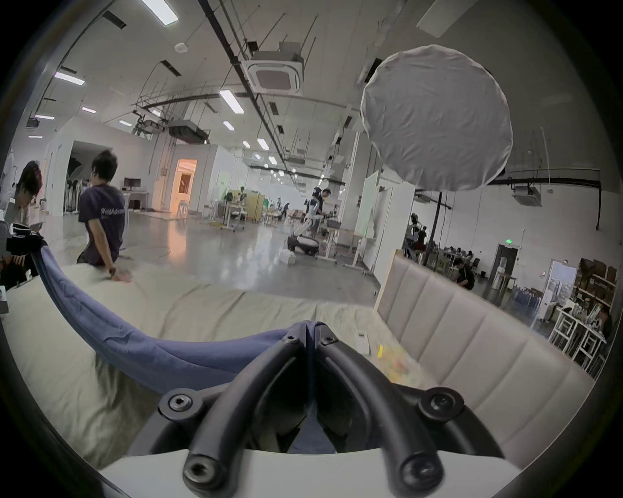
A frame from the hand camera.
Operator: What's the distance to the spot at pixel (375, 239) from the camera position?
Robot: 363.1 cm
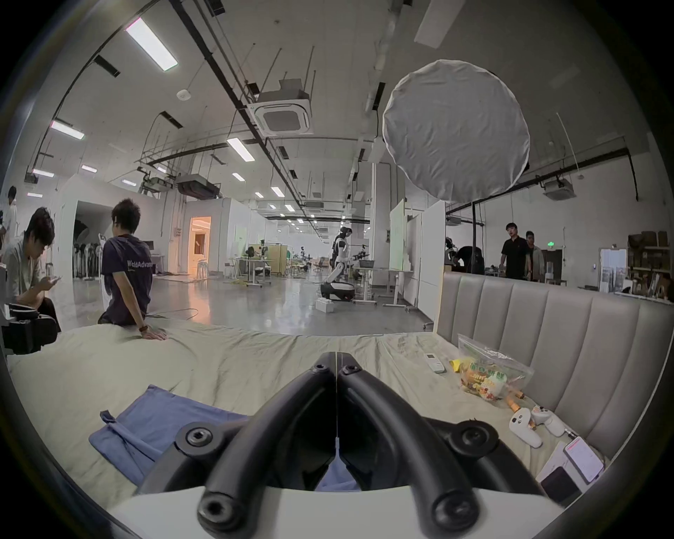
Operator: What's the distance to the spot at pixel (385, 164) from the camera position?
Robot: 579.8 cm
